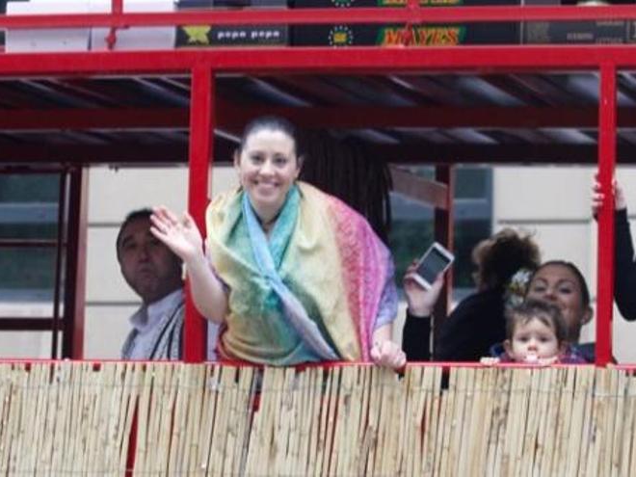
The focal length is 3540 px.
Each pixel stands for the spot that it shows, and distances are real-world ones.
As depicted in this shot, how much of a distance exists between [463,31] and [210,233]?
1.20m

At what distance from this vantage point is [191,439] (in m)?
12.7

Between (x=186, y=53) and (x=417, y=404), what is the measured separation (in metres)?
1.61

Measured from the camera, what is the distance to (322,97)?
47.5 feet

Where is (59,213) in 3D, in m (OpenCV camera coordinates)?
(-1.27, -0.12, 17.39)

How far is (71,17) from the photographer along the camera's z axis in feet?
43.1

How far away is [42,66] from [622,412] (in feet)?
8.44

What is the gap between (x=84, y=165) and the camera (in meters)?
16.9

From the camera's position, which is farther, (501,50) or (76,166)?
(76,166)

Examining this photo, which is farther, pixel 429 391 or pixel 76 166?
pixel 76 166

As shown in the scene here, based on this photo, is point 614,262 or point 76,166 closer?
point 614,262

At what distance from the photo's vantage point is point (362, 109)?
14.7m

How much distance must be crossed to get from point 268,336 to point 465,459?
847 millimetres

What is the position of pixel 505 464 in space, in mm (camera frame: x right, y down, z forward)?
(649, 784, 12261)

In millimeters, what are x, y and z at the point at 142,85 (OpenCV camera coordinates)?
(-708, -617, 14261)

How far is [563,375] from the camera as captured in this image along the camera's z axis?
40.3 ft

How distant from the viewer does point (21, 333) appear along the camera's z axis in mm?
27198

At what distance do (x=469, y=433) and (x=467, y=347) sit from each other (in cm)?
265

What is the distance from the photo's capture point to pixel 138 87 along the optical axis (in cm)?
1436

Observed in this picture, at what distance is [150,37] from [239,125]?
1.56 metres

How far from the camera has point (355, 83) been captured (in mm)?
14054
